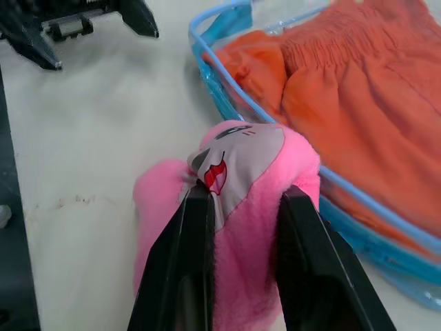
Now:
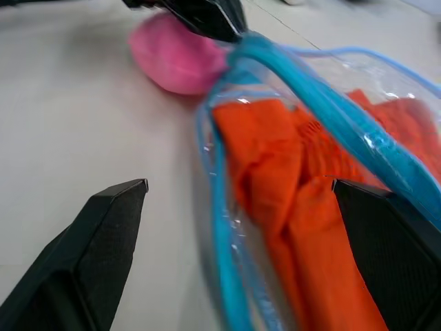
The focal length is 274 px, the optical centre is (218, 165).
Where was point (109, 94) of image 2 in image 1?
[163, 73]
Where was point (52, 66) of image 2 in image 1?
[118, 62]
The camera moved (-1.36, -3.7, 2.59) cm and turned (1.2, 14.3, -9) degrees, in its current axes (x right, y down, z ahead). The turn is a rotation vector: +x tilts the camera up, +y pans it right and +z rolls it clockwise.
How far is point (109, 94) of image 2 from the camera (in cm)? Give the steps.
Same point in image 1: (163, 73)
Lens distortion: small
With the camera's turn undone = (163, 73) rotated by (-1.2, -14.3, 9) degrees = (104, 59)
Shift in y = 59 - 94 = -35 px
Pixels from centre = 59 - 165 = -106 px
Depth = (focal length * move down - pixels from centre * move ahead) / shift = (274 * (-3.7) - (-106) * 2.59) / (-35) = (-1013.8 - (-274.54)) / (-35) = -739.26 / (-35) = 21.1 cm
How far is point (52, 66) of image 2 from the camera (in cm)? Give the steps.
Same point in image 1: (118, 62)
Lens distortion: small
With the camera's turn undone = (118, 62) rotated by (-1.2, -14.3, 9) degrees = (53, 34)
Shift in y = 34 - 66 = -32 px
Pixels from centre = 34 - 165 = -131 px
Depth = (focal length * move down - pixels from centre * move ahead) / shift = (274 * (-3.7) - (-131) * 2.59) / (-32) = (-1013.8 - (-339.29)) / (-32) = -674.51 / (-32) = 21.1 cm
